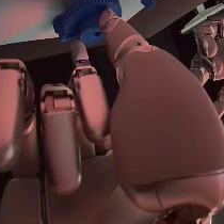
- Which object has the greater depth, the spot at <1, 15> or the spot at <160, 8>?
- the spot at <160, 8>
- distance camera the spot at <162, 10>
- 30.3 centimeters
- How far is the spot at <1, 37> from where the picture was taken?
- 11.1 centimeters
- Find out if the spot at <61, 26> is farther than 30 centimeters from the camera
- no
- Of the spot at <59, 24> and the spot at <12, 15>, which one is farther from the camera?
- the spot at <59, 24>
- Any idea how far the spot at <59, 24> is from the spot at <160, 8>?
- 25.8 centimeters
